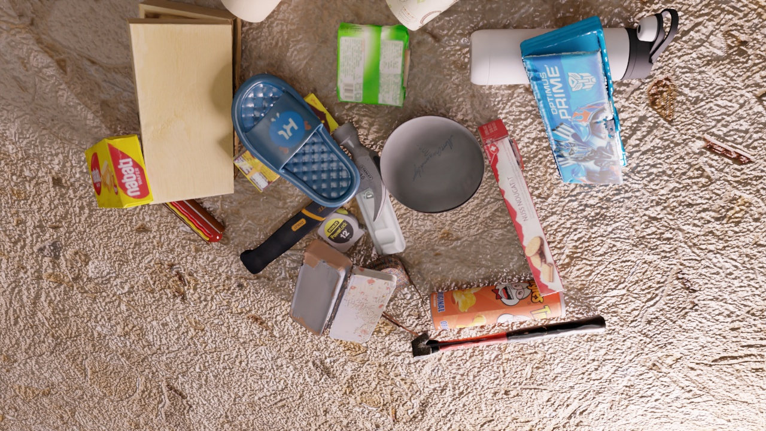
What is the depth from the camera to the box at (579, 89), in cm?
68.9
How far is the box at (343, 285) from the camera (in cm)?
90.1
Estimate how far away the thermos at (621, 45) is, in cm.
68.1
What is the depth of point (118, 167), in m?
0.764
